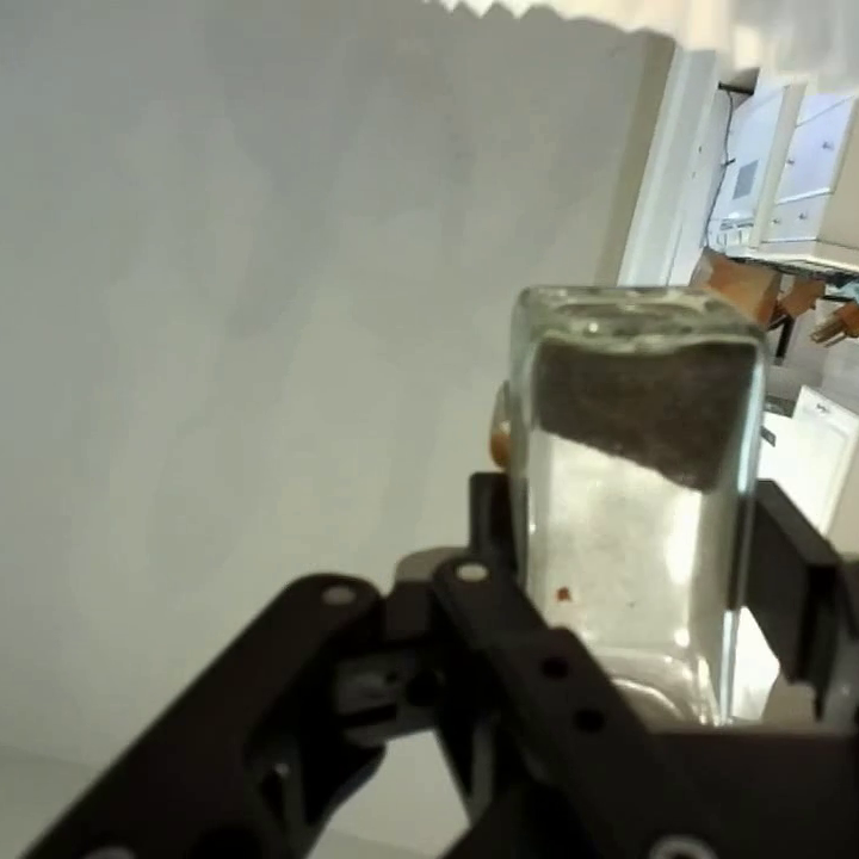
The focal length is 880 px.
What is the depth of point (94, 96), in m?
1.759
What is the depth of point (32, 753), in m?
2.084
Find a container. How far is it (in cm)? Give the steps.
Pixel: (619, 574)
Edge pixels: (509, 485), (751, 511)
Size in pixels = √((751 - 509)² + (511 - 485)²) = 243 px
Physical size ≈ 4.2 cm
Depth = focal length × physical size / size in pixels = 880 × 4.2 / 243 = 15.2 cm
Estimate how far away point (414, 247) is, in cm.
176.2
